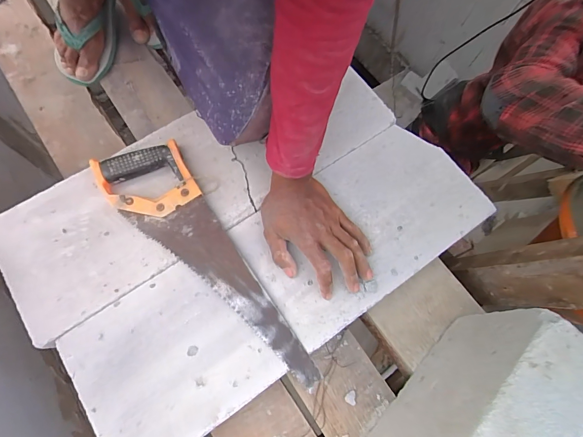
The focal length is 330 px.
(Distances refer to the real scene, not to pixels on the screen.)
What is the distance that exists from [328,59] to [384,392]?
0.44 meters

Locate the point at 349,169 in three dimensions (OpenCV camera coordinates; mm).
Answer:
(88, -73, 495)

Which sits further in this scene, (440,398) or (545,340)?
(440,398)

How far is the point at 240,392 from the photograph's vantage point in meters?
0.40

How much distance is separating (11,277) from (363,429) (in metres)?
0.52

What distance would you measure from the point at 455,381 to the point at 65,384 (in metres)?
0.61

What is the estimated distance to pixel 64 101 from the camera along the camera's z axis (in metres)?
0.60

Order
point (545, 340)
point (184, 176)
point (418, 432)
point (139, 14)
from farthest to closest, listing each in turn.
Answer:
point (139, 14)
point (184, 176)
point (418, 432)
point (545, 340)

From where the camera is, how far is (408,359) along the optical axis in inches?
19.19

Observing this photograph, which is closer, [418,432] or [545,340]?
[545,340]

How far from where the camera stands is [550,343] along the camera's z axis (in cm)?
30.9

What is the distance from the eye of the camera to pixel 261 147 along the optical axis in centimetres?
50.0

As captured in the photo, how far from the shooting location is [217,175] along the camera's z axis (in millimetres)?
487

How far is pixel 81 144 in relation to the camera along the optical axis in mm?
570

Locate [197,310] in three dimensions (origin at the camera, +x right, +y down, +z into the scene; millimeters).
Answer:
(-123, 120, 429)

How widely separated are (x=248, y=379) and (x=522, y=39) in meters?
0.76

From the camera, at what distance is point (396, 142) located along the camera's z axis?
517 mm

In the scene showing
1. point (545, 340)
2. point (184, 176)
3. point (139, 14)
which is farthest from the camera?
point (139, 14)

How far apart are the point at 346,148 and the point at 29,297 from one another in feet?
1.57

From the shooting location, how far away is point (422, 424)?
0.37 metres

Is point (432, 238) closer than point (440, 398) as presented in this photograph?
No

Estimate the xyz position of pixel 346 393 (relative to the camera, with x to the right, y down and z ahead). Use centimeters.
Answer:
(7.9, 25.0, 46.8)

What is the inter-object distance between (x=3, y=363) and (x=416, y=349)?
606 mm
